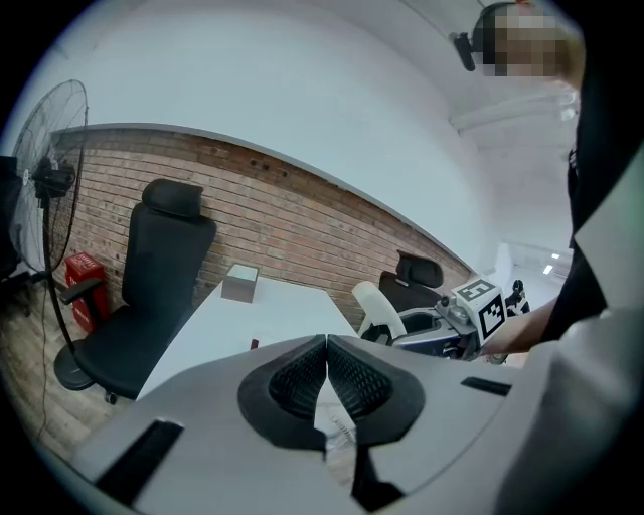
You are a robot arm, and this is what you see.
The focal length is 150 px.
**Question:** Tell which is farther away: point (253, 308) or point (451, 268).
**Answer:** point (451, 268)

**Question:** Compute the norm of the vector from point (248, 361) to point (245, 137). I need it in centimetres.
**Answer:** 91.5 cm

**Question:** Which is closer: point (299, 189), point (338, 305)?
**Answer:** point (299, 189)

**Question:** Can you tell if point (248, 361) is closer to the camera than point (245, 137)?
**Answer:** yes

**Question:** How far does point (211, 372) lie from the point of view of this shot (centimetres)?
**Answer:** 5.4 cm

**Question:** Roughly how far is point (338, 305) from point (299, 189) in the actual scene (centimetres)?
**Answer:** 86.4 cm

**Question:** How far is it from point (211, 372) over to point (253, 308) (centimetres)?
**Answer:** 55.5 cm

